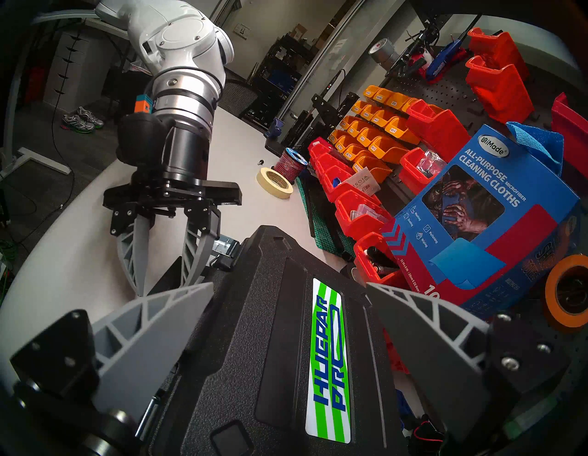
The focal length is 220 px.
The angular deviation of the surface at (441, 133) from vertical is 8 deg.
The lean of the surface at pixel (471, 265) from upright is 4 deg.
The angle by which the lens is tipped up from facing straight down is 62 deg.
